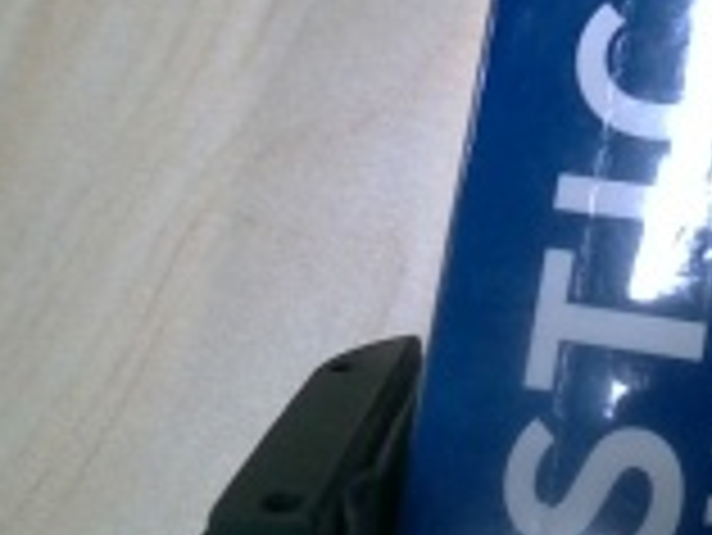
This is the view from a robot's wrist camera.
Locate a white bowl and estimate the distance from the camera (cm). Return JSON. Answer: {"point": null, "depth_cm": null}
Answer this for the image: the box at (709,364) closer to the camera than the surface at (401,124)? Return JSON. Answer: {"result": true}
